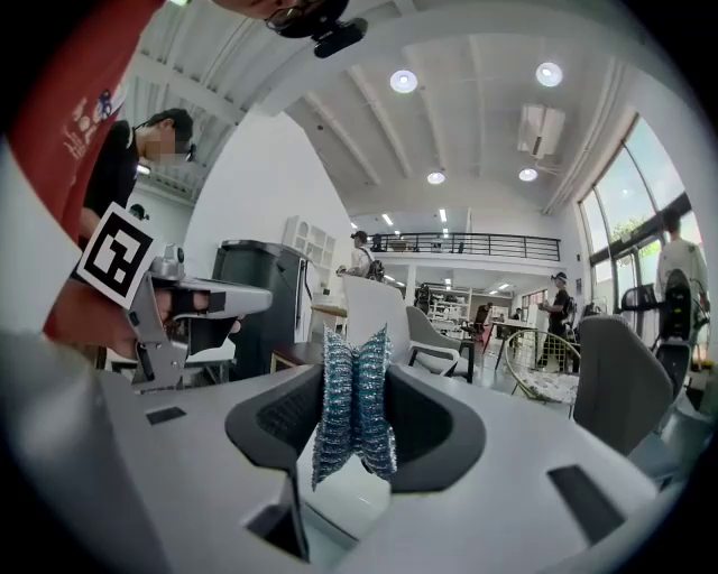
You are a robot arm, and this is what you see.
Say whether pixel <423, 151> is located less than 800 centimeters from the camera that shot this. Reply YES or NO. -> YES
